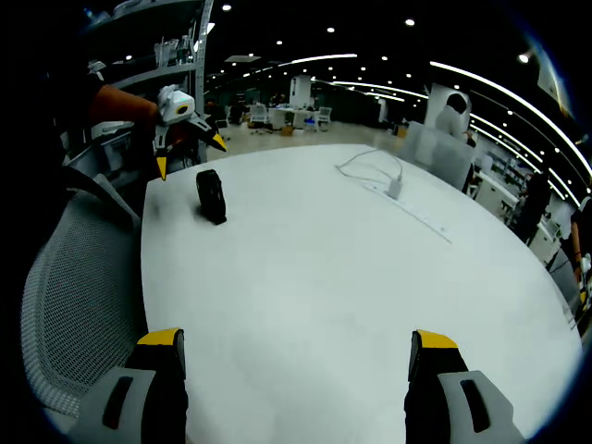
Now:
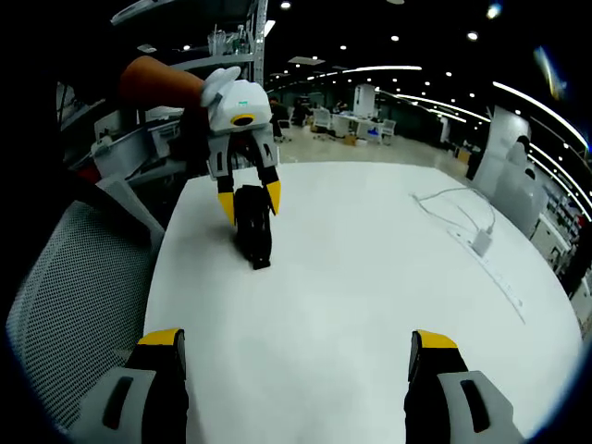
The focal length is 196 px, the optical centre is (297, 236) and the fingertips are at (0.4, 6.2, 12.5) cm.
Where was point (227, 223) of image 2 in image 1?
[189, 210]
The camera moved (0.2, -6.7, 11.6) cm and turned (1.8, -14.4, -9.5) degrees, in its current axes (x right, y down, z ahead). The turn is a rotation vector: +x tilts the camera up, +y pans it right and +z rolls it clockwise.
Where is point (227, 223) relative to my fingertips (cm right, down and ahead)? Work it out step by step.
In image 1: (189, 210)
Lens distortion: too large to triangulate
Estimated depth ≈ 33.4 cm
Right of the camera ≈ -12.5 cm
Down from the camera ≈ -2.4 cm
From the fingertips = (right, down, depth) − fingertips = (-12.5, -2.4, 33.4) − (0.4, 6.2, 12.5) = (-12.9, -8.6, 20.9) cm
Would closing now pinch that exact spot? no
